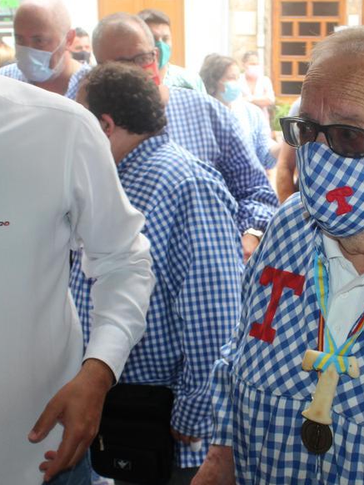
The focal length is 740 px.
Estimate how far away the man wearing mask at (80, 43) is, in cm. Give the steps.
Edges: (81, 27), (81, 63)
True size ≈ 32.6 cm
Size in the image = 63 - 27 = 36 px
Distance = focal length * true size / size in the image = 740 * 32.6 / 36 = 670.1 cm
